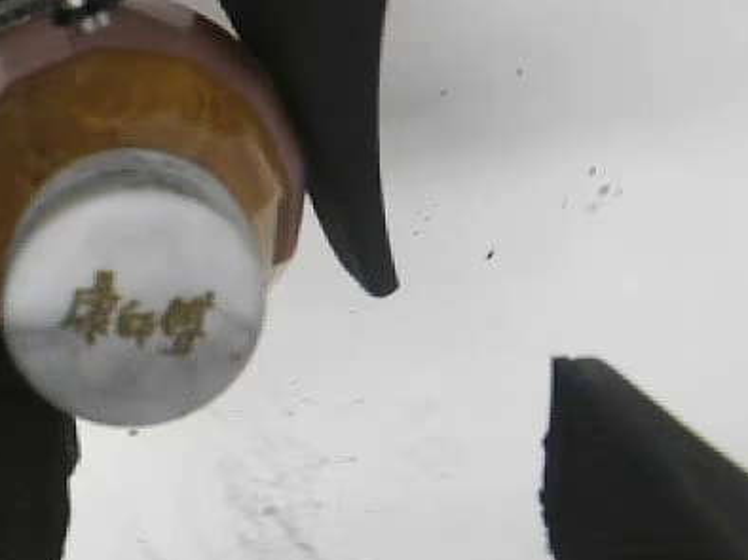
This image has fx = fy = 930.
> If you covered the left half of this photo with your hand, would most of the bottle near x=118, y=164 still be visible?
No
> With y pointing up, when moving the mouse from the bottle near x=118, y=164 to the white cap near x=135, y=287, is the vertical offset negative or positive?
Negative
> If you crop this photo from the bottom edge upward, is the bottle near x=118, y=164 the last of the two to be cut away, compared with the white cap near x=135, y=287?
Yes
